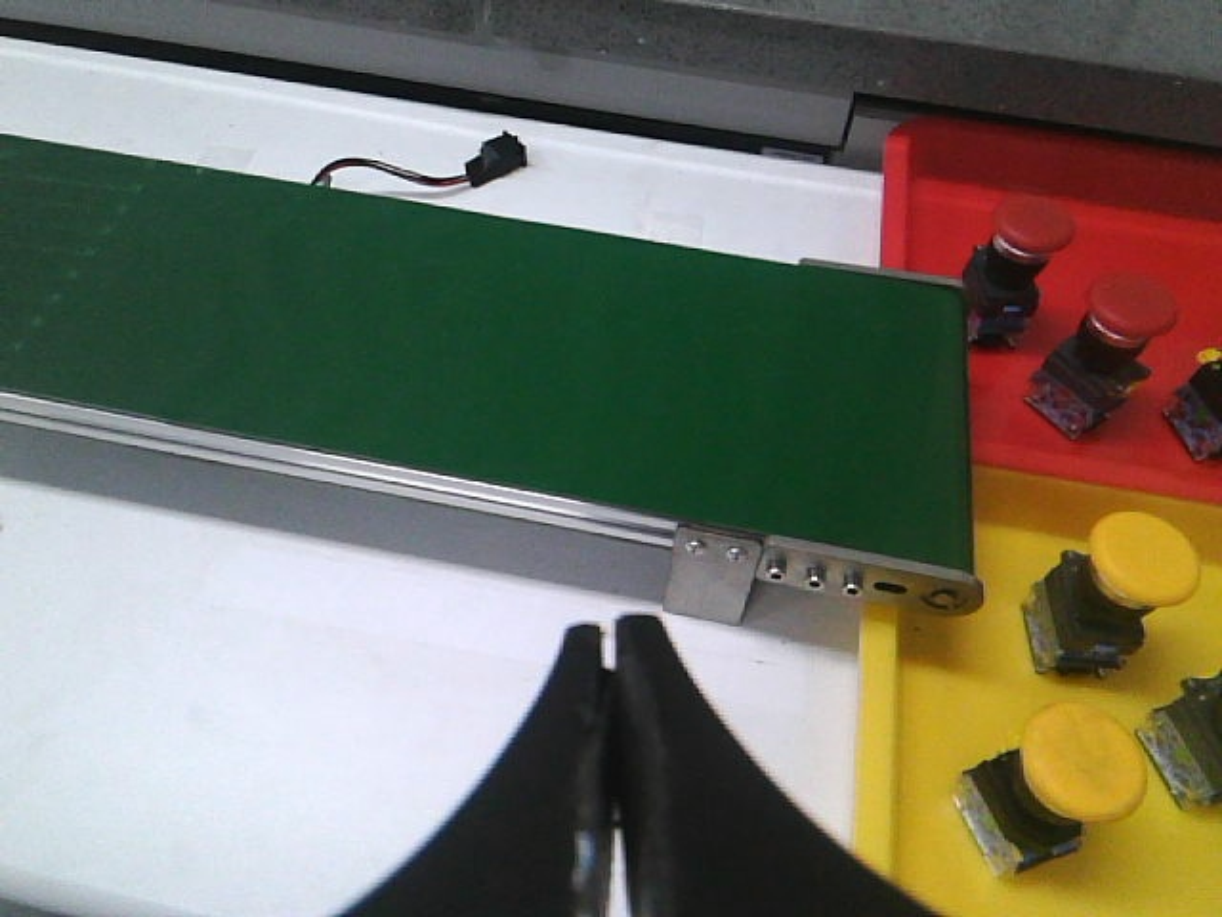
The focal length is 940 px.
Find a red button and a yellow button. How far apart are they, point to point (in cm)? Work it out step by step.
Red button: at (1033, 224), depth ≈ 44.6 cm
Yellow button: at (1083, 765), depth ≈ 29.6 cm
Gap across the image ≈ 20.9 cm
Depth gap = 44.6 − 29.6 = 15.0 cm
Total distance = √(gap across the image² + depth gap²) = √(20.9² + 15.0²) = 25.7 cm
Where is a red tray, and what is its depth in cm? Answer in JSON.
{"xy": [1142, 205], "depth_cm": 56.5}
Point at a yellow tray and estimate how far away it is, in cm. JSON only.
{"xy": [951, 688], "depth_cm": 39.0}
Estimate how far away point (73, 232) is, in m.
0.436
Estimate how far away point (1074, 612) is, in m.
0.368
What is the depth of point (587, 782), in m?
0.080
